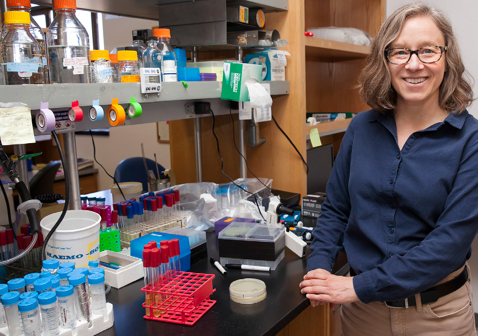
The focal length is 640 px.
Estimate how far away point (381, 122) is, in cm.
176.0
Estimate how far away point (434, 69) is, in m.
1.643
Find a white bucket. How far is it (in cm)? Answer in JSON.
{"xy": [73, 236], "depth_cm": 155.8}
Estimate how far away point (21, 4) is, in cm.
156.7
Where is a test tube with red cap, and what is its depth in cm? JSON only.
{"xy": [147, 277], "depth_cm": 158.2}
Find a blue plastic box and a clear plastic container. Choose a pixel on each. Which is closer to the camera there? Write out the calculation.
Blue plastic box: at (158, 239), depth ~ 179.4 cm
Clear plastic container: at (66, 307), depth ~ 138.9 cm
Depths: 138.9 < 179.4
Closer: clear plastic container
